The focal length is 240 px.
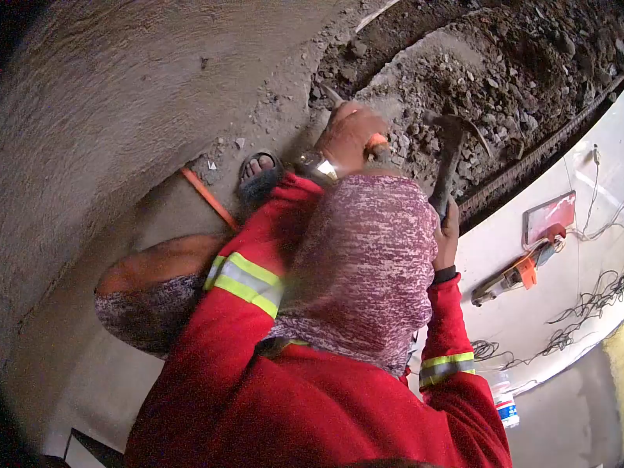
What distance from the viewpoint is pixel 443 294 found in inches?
13.62

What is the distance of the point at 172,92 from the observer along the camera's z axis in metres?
0.202

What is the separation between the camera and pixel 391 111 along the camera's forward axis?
1.406ft

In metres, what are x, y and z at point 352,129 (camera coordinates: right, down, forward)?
(0.057, -0.155, 0.328)

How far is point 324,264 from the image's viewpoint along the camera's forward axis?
22.8 centimetres

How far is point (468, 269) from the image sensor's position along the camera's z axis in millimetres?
549

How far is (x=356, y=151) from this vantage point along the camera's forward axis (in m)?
0.341

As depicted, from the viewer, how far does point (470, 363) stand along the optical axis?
11.96 inches

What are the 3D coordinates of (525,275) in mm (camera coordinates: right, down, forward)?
(596, 119, 468)

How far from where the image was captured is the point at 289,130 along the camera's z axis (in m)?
0.498

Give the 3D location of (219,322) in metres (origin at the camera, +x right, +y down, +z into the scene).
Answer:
(-0.114, 0.106, 0.263)

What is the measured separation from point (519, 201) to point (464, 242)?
18.2 cm

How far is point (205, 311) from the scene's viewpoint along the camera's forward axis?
0.863 feet
